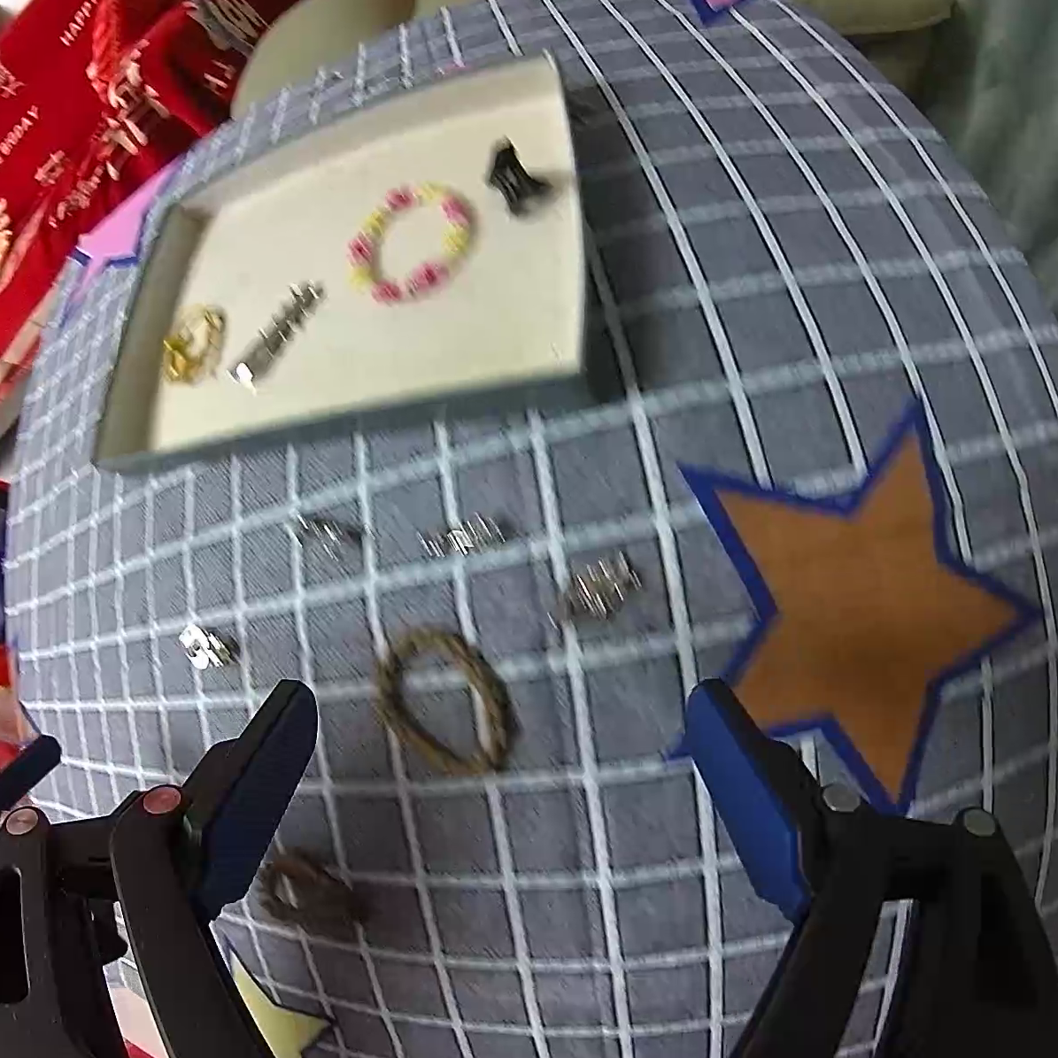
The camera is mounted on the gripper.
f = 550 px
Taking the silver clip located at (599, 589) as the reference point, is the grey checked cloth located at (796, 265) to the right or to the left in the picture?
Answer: Right.
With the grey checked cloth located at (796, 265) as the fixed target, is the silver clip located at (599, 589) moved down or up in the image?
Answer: Up.
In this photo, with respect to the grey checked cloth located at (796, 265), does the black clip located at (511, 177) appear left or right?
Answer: Left.
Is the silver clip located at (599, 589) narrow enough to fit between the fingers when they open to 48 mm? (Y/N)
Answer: Y.
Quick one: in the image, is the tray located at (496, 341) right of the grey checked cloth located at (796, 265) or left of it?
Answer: Left.
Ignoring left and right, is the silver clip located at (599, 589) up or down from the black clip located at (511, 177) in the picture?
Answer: Down.
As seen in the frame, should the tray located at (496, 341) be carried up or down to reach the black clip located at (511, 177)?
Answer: Up.
